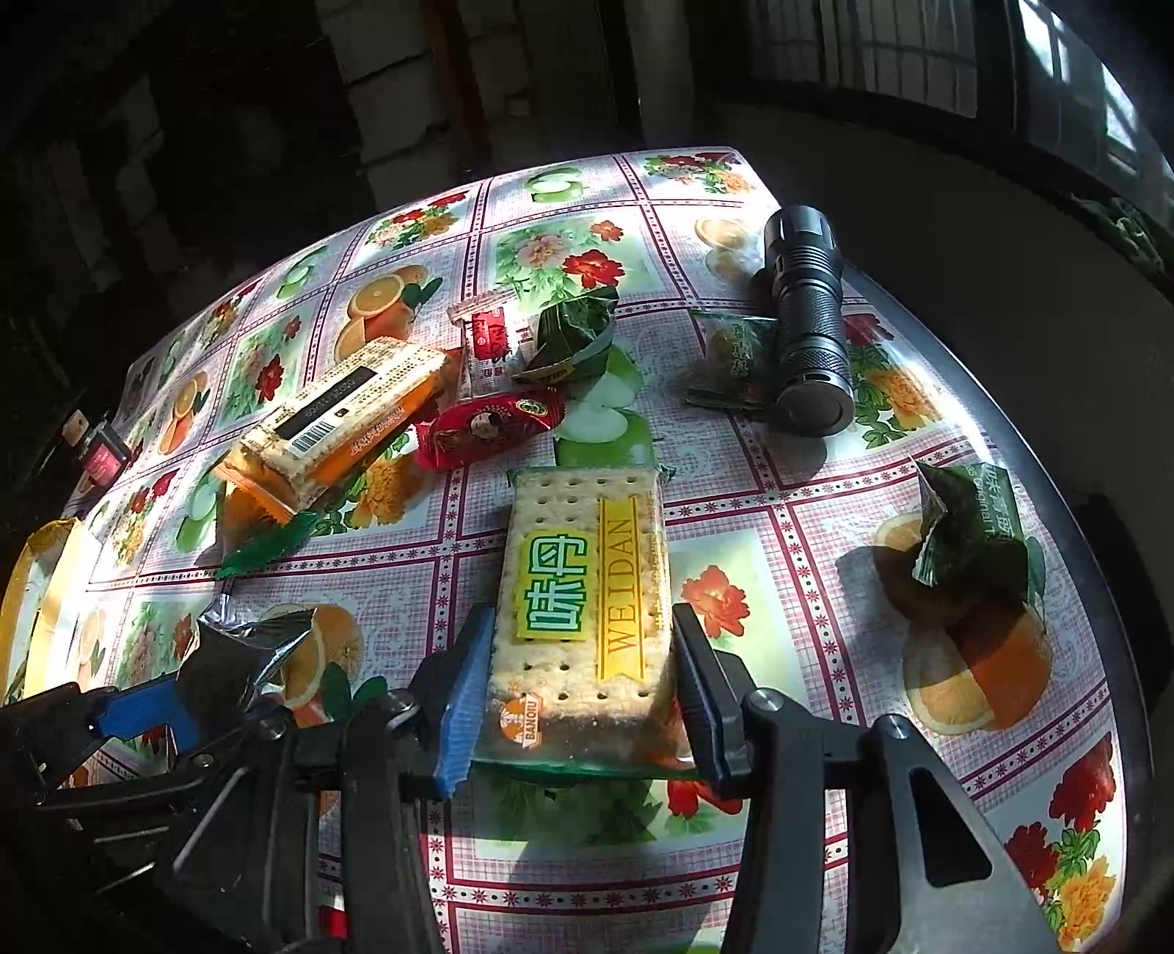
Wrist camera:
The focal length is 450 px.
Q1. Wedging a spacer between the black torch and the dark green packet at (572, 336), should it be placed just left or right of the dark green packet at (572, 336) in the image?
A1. Right.

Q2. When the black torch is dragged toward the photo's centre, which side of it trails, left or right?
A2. Right.

